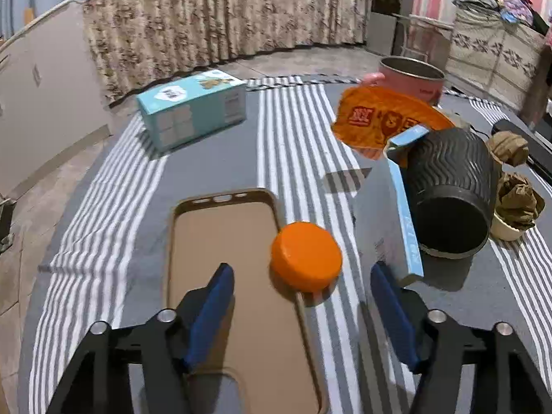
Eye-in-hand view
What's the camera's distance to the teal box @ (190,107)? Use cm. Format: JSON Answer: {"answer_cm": 21.1}
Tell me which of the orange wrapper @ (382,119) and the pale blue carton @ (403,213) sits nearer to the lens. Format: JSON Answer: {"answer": "pale blue carton"}
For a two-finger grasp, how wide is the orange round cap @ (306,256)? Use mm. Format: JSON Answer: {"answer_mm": 39}
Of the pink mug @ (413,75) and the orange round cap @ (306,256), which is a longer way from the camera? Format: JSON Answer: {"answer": "pink mug"}
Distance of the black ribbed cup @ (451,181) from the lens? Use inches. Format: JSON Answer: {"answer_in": 4.7}
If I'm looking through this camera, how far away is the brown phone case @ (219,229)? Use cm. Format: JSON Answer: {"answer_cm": 15.5}
